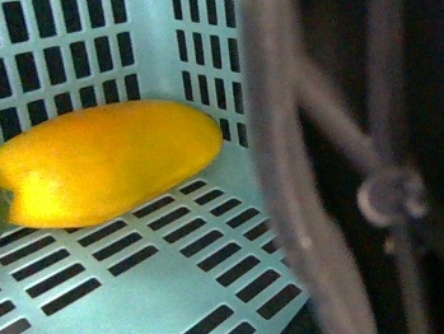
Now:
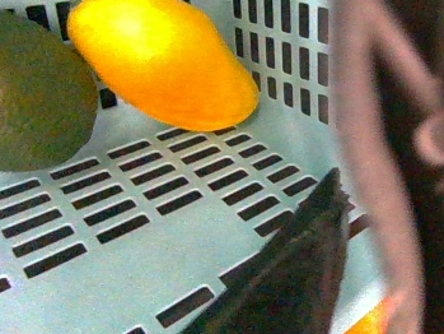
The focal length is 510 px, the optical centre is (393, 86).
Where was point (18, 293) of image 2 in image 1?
out of view
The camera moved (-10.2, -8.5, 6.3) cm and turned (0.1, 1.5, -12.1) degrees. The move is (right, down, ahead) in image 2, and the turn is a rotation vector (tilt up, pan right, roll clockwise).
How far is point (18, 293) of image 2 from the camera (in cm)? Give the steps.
Match in image 1: out of view, so can't triangulate
Depth: about 21.7 cm
